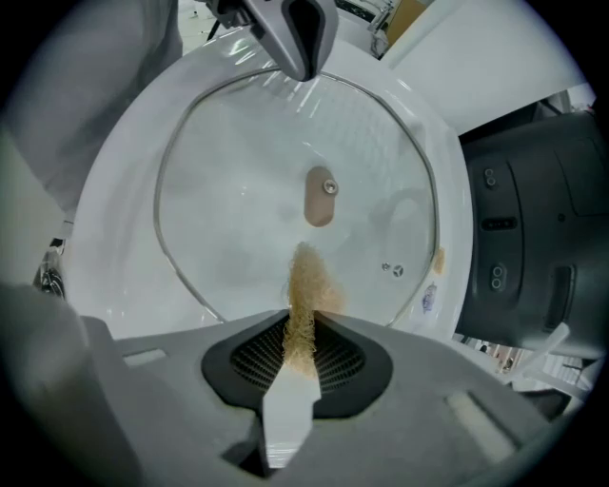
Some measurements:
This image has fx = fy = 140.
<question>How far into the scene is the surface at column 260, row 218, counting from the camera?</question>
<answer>Approx. 6 inches.</answer>
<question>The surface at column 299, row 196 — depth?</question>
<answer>Approx. 6 inches.</answer>
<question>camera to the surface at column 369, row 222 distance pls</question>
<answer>Approx. 8 inches.</answer>
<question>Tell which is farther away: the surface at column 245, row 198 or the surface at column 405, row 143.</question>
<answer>The surface at column 405, row 143.</answer>
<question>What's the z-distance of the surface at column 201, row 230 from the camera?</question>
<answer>Approx. 6 inches.</answer>
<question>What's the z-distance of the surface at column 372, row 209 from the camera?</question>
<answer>Approx. 8 inches.</answer>
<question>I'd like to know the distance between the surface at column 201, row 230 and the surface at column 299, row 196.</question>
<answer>Approx. 5 inches.</answer>
